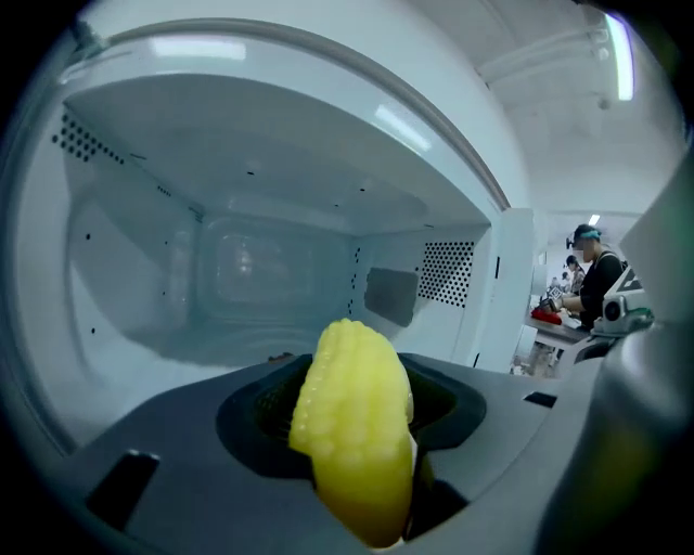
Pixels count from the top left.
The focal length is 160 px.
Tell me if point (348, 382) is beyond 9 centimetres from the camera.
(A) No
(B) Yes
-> (A)
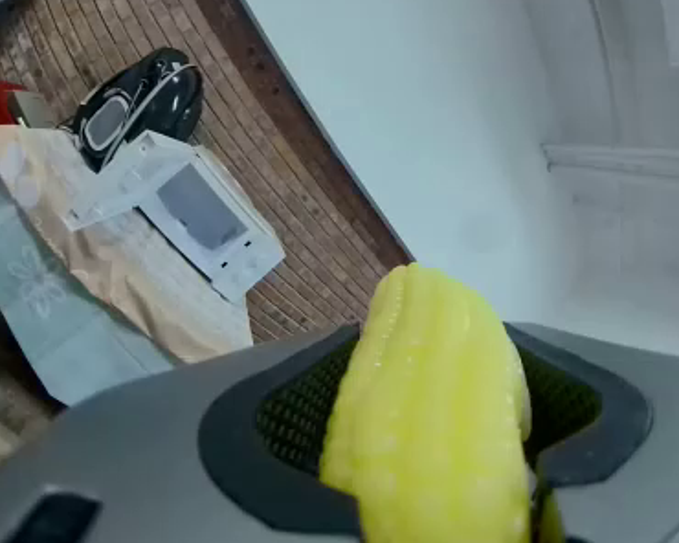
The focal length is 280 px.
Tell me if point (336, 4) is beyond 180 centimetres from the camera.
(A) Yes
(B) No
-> (B)
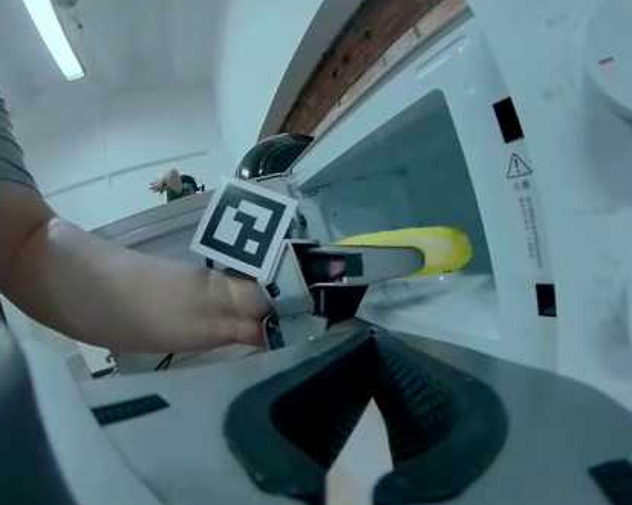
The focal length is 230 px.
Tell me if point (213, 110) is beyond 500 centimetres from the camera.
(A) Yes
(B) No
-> (B)
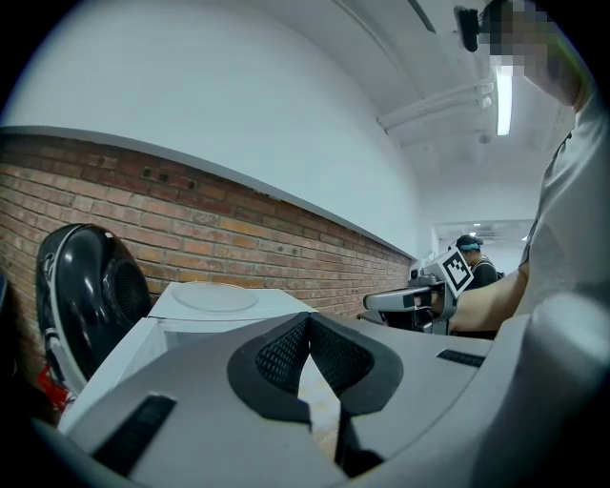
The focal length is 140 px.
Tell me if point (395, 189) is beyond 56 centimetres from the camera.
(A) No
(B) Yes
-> (B)
